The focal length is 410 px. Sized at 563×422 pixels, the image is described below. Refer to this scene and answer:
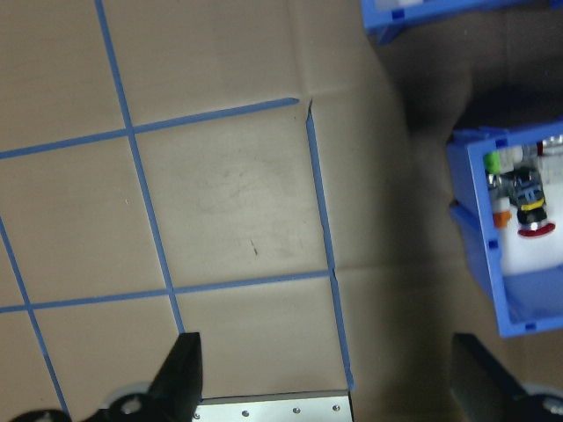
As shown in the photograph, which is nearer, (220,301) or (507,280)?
(507,280)

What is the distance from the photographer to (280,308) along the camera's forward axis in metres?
0.59

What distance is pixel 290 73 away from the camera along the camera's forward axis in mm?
503

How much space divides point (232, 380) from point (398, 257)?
0.32 meters

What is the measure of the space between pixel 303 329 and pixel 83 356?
364mm

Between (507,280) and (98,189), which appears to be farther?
(98,189)

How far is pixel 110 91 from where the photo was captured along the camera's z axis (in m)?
0.54

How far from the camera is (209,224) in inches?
22.35

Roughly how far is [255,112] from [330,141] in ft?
0.34

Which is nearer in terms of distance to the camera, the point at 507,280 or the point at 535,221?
the point at 535,221

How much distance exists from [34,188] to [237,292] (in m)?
0.33

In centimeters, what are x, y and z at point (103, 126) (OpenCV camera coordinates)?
(-24.7, -11.6, 55.2)

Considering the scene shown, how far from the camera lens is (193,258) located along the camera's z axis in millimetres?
585

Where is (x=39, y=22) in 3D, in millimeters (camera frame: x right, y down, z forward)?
(-321, -247, 528)

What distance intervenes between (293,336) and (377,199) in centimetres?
23.6

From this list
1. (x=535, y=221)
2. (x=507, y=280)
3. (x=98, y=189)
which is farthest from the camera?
(x=98, y=189)

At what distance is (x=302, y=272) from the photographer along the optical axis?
568mm

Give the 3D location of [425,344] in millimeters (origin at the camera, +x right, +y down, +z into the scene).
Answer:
(197, 187, 571)

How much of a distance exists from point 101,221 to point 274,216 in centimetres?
25.4

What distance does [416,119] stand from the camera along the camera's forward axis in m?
0.50

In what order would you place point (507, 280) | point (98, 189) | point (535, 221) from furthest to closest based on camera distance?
point (98, 189), point (507, 280), point (535, 221)

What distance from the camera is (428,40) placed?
1.553 ft

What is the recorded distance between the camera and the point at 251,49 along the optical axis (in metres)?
0.50
